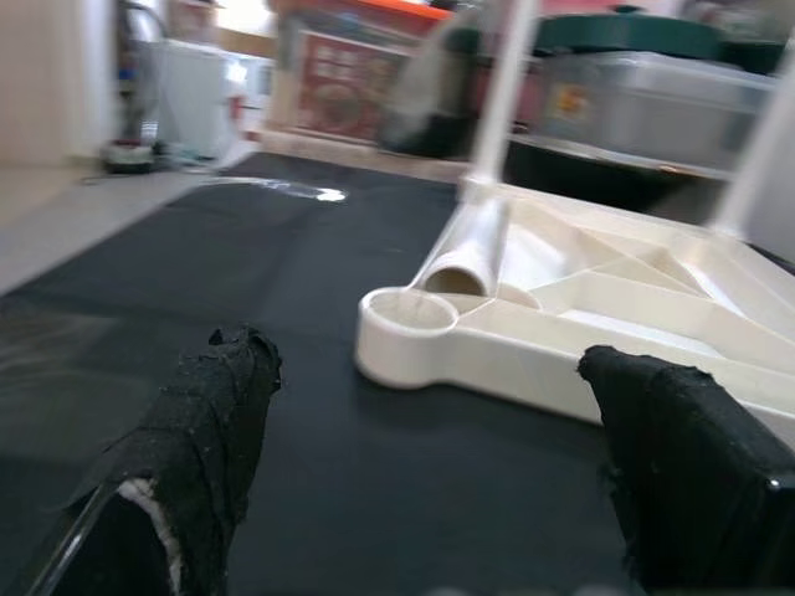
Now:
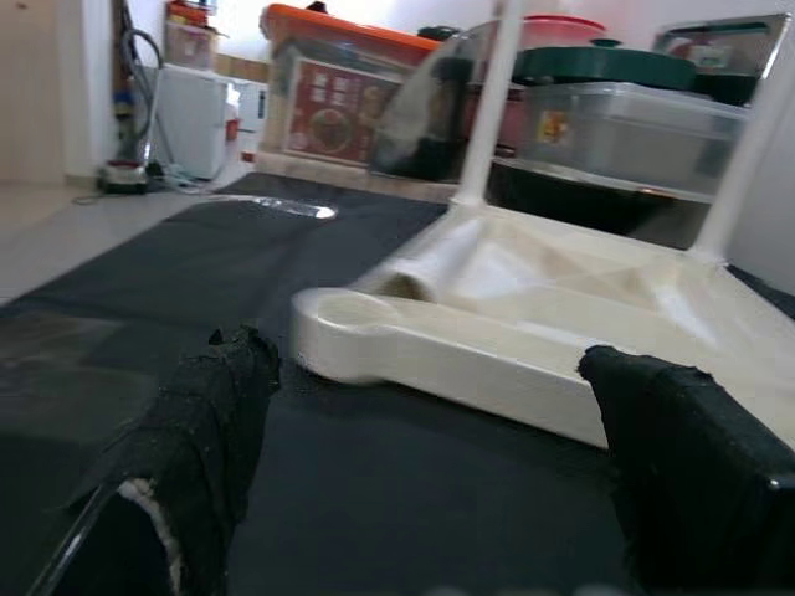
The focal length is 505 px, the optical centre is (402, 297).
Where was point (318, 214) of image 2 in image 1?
[327, 196]
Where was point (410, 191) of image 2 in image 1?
[419, 170]
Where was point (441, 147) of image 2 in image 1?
[449, 123]
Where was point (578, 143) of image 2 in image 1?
[596, 118]
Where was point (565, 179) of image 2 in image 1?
[583, 157]
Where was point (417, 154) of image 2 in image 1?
[426, 131]
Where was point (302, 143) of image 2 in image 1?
[308, 120]
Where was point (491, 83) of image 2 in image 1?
[506, 56]
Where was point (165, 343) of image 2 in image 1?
[164, 341]
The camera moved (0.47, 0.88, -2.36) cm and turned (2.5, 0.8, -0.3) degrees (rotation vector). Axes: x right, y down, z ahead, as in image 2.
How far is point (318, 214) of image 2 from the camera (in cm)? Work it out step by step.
Same point in image 1: (327, 196)
Lens distortion: small
Without the rotation = (327, 196) rotated by (-2.5, -0.8, 0.3) degrees = (321, 218)
Shift in y = 218 - 214 = 4 px, too small to triangulate
Depth by eye: about 65.0 cm
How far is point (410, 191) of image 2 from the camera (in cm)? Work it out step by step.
Same point in image 1: (419, 170)
Lens distortion: small
Without the rotation = (419, 170) rotated by (-2.5, -0.8, 0.3) degrees = (412, 193)
Shift in x = 412 - 410 = 2 px, too small to triangulate
Depth by eye: about 111.3 cm
